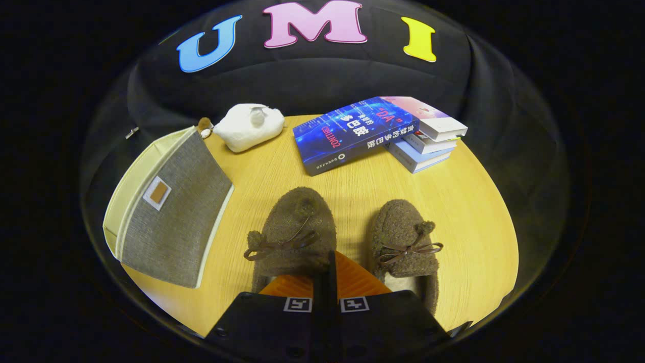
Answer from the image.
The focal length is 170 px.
Input: Depth of the white plush toy near <249, 126> from the viewer?
Output: 36.5 cm
Input: What's the distance between the surface at <207, 263> and the white plush toy near <249, 126>?
Output: 35.4 cm
Input: what is distance of the surface at <419, 137> to the camera
Output: 31.3 cm
